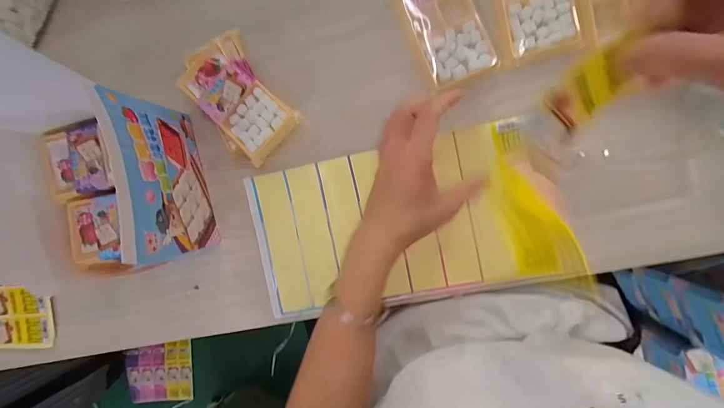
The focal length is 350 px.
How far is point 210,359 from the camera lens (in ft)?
3.998

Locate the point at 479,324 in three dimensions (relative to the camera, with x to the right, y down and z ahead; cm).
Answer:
(11.6, 12.0, 34.9)

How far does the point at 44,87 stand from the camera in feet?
1.254

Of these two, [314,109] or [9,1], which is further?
[9,1]

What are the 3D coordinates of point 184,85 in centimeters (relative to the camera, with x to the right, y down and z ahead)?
(-21.1, -14.1, 42.0)

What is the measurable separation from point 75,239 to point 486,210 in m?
0.477

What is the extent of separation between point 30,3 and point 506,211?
656 millimetres

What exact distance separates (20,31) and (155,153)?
30.8cm

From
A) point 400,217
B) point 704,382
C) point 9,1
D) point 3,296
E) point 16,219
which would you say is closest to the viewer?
point 400,217

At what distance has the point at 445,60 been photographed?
1.267 feet

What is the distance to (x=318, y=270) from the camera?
418 mm

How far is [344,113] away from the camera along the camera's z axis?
394 millimetres

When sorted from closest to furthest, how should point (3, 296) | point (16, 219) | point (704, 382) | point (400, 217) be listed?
1. point (400, 217)
2. point (16, 219)
3. point (3, 296)
4. point (704, 382)

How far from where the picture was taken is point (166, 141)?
1.259 ft

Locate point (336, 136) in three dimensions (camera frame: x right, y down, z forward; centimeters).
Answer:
(-2.9, -7.7, 40.3)

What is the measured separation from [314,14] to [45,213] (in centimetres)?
38.0

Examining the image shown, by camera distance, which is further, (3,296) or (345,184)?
(3,296)

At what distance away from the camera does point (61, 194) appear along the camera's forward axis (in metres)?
0.409

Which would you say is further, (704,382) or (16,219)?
(704,382)

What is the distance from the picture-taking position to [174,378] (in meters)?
1.221

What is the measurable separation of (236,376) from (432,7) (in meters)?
1.253

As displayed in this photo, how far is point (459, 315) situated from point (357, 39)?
31.4cm

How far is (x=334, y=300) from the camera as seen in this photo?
1.018 feet
